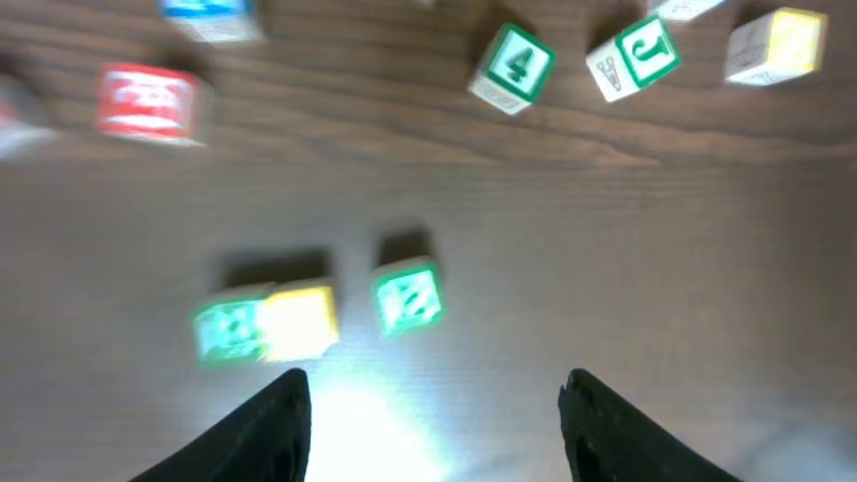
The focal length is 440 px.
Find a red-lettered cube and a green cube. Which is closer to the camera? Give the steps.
Red-lettered cube: at (153, 98), depth ≈ 19.2 cm
Green cube: at (409, 296), depth ≈ 21.7 cm
Compare the depths: 19.2 < 21.7
Closer: red-lettered cube
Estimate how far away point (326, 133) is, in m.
0.23
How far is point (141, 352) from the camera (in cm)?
23.0
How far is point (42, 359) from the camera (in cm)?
22.3
